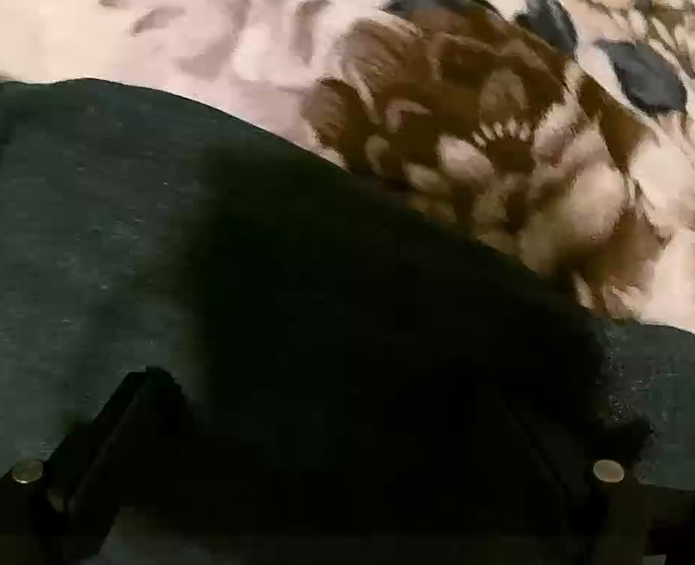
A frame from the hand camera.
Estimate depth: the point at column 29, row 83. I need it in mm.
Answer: about 134 millimeters
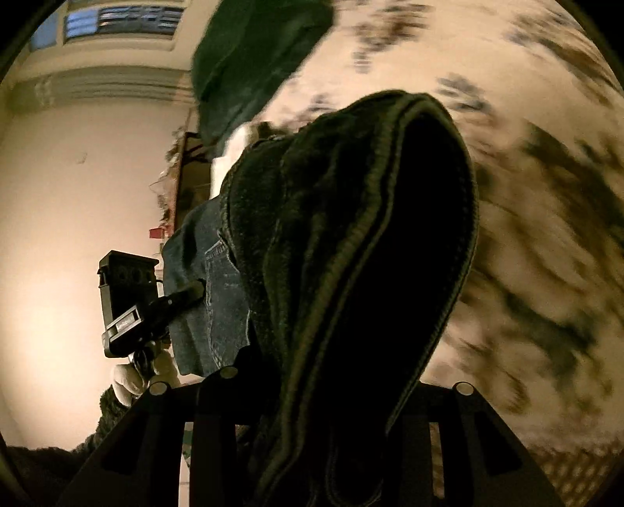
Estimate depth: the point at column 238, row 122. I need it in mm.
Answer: about 718 millimeters
